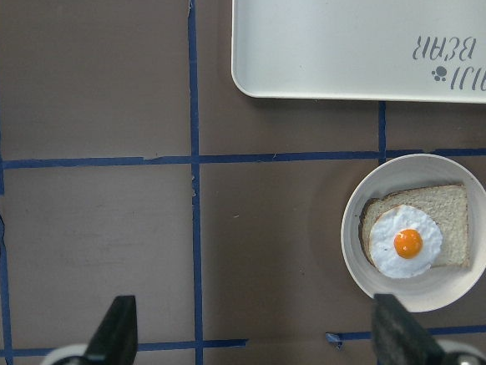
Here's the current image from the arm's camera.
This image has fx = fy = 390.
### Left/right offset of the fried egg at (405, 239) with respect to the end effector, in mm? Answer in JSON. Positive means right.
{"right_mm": 209}

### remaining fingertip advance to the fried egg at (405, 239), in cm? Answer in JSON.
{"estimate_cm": 30.7}

